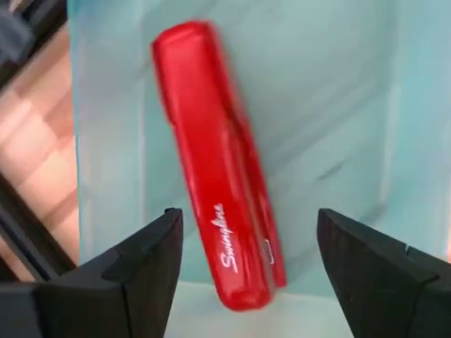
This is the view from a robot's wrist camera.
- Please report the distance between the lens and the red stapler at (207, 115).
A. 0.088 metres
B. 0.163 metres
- B
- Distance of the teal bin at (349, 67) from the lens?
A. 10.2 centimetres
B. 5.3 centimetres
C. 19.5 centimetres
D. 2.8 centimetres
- C
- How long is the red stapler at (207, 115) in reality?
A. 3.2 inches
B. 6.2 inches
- B
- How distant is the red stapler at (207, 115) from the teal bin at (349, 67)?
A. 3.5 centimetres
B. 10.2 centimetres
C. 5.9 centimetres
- B
